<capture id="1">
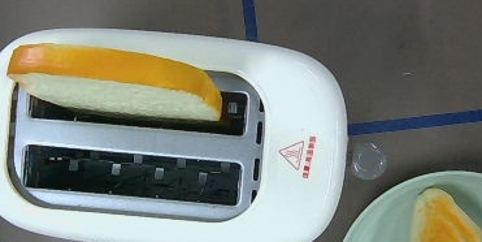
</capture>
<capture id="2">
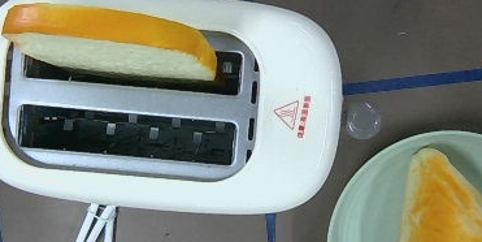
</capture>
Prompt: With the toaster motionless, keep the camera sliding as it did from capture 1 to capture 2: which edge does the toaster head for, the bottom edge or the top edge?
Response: The top edge

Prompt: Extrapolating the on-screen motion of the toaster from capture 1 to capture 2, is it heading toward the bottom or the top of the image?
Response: The top

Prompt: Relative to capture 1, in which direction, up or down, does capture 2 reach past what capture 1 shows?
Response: Down

